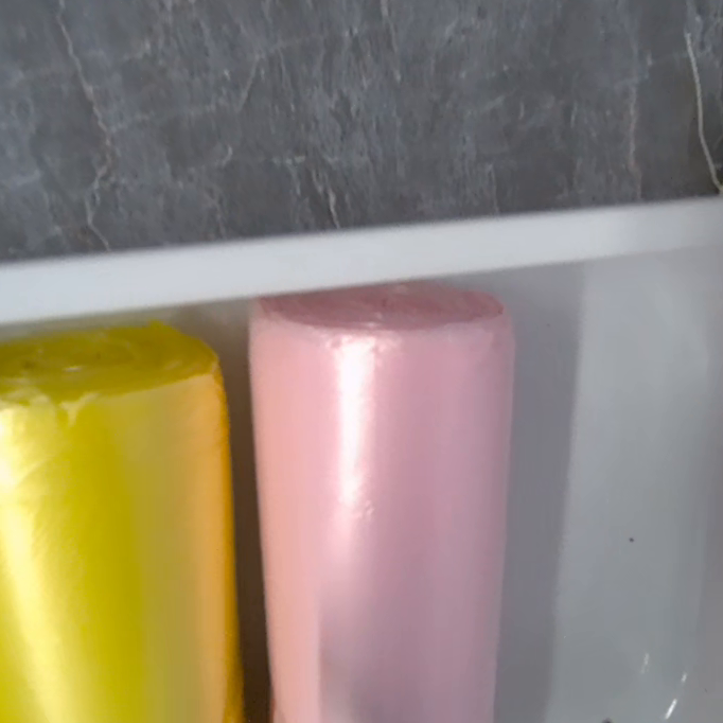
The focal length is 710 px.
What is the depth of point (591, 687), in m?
0.186
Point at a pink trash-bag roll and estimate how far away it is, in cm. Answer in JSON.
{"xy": [381, 554], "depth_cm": 11.0}
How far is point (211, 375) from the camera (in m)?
0.108
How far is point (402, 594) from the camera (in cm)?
11.2
